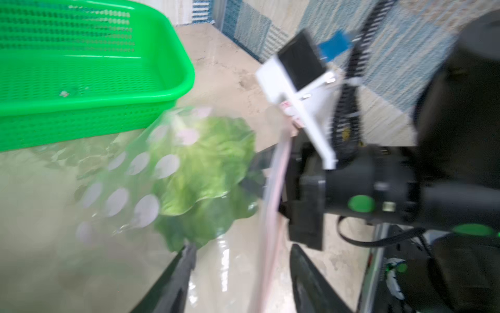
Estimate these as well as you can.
<question>how far left-right is the green basket at pixel (x=173, y=92) relative to the hand
[inches]</question>
<answer>left by 3.9 in</answer>
<question>I need to center on the chinese cabbages at pixel (x=206, y=162). Shift left or right?</question>
<answer>left</answer>
<question>The chinese cabbages at pixel (x=206, y=162) are how far from the camera? [inches]</question>
<answer>7.3 in</answer>
<question>Along the approach axis only, how far from the fingertips to the green basket at pixel (x=173, y=92)? [inches]</question>
<answer>8.0 in</answer>
<question>How big a vertical shift, in the end effector's frame, aims the gripper at the green basket at pixel (x=173, y=92)? [inches]</question>
<answer>up by 1.8 in</answer>
